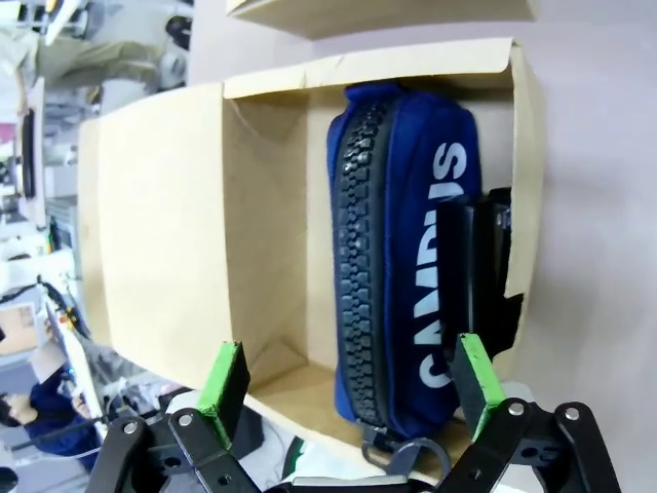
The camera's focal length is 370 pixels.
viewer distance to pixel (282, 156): 27.7 centimeters
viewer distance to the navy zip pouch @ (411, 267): 17.8 centimeters
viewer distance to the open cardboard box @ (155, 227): 28.3 centimeters
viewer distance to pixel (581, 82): 16.8 centimeters
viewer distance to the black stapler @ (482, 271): 14.8 centimeters
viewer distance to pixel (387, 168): 16.7 centimeters
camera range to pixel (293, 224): 29.6 centimeters
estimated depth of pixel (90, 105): 270.4 centimeters
